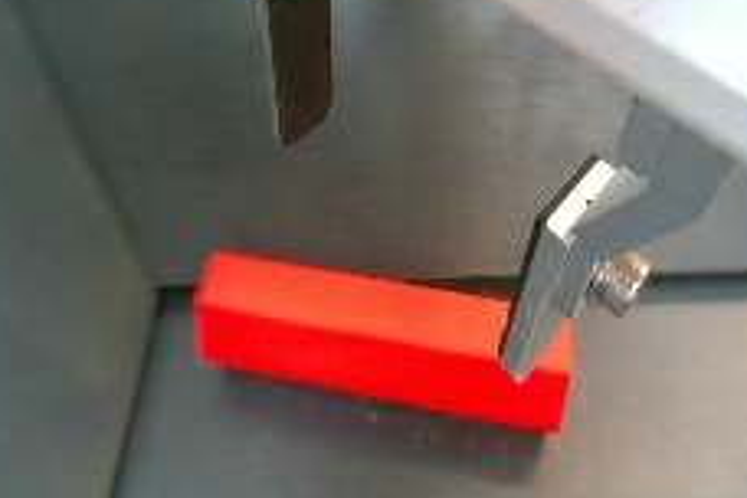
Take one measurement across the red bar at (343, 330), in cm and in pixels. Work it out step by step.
True size: about 14.6 cm
Opposite edges: (199, 301), (571, 376)
Size in the image = sqrt((571 - 199)^2 + (376 - 301)^2) = 379 px
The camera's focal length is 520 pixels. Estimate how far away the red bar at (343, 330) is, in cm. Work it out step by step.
Depth = focal length * true size / size in the image = 520 * 14.6 / 379 = 20.0 cm
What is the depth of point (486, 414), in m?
0.200
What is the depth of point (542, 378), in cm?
19.0
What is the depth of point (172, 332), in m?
0.247
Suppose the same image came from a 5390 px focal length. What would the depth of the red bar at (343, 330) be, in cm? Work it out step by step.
Depth = focal length * true size / size in the image = 5390 * 14.6 / 379 = 207.6 cm
